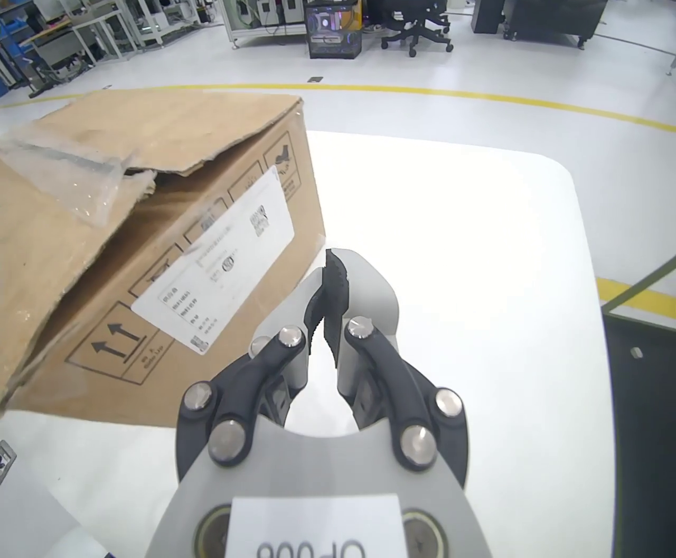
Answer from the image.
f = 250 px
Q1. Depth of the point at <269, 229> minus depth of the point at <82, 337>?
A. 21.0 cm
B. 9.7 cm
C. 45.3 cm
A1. B. 9.7 cm

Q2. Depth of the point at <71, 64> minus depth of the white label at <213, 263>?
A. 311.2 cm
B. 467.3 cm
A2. A. 311.2 cm

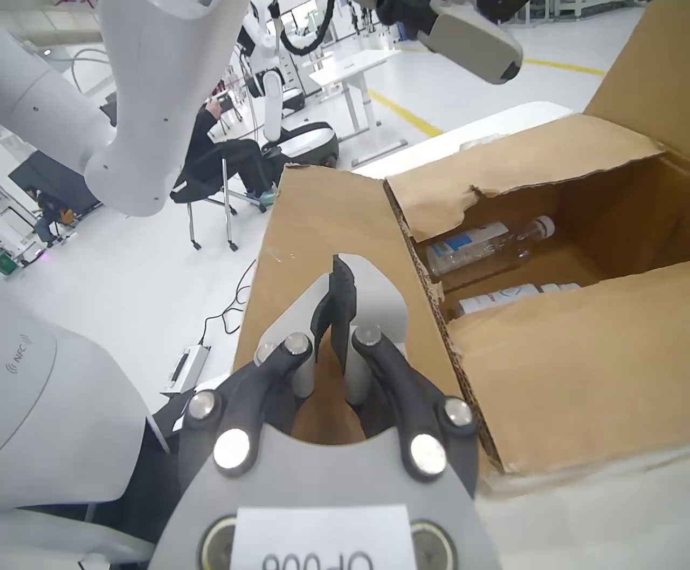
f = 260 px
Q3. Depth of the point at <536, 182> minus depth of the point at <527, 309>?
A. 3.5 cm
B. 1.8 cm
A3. A. 3.5 cm

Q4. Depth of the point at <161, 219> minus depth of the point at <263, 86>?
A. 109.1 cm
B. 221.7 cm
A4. A. 109.1 cm

